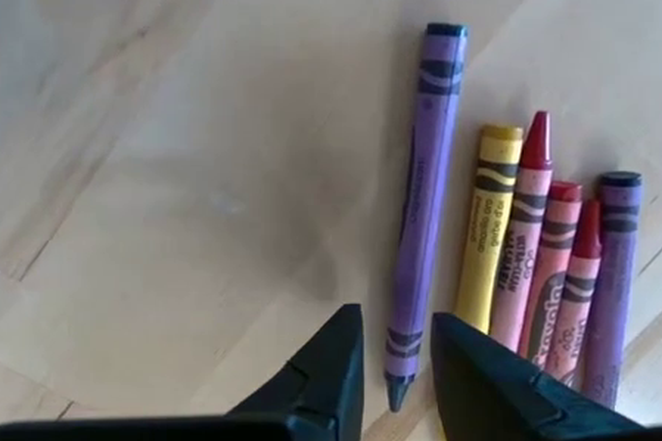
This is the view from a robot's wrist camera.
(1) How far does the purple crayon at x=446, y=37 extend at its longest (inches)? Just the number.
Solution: 3.7
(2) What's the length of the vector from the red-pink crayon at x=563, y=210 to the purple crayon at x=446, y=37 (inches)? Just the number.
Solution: 1.9
